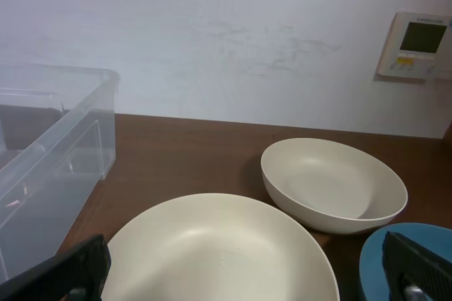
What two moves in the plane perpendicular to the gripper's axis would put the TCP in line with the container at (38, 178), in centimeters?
17.9 to the left, 5.1 down
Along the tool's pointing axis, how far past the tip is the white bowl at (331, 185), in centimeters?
30.7
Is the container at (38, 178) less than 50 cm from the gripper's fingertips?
yes
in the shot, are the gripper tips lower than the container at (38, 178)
yes
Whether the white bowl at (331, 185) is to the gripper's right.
yes
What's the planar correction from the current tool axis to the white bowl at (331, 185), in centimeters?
14.8 to the right, 16.4 down
